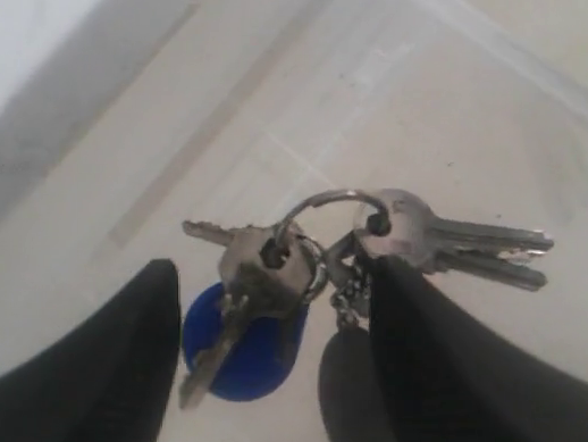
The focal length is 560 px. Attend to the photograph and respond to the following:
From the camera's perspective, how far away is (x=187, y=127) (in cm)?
34.8

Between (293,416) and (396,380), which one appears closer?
(396,380)

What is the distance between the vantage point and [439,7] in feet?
1.125

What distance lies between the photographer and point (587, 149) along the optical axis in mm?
314

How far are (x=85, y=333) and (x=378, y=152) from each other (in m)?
0.260

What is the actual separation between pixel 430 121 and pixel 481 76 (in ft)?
0.134

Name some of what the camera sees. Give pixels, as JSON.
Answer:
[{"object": "blue tag", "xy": [255, 353]}, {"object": "dark grey fob", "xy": [351, 393]}, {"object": "keys", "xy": [414, 236]}]

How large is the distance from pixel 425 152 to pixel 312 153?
65 mm

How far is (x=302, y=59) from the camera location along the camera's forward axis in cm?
34.7

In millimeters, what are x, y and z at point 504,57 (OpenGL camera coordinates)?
(125, 97, -335)

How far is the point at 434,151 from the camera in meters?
0.325

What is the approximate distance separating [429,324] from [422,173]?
0.792ft

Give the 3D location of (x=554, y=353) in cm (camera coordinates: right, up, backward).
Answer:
(12.9, -6.6, -28.9)

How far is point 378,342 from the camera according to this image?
11.6 centimetres

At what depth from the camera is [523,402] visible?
68mm

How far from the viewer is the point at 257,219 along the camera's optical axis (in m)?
0.322

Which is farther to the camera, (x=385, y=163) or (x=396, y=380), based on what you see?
(x=385, y=163)
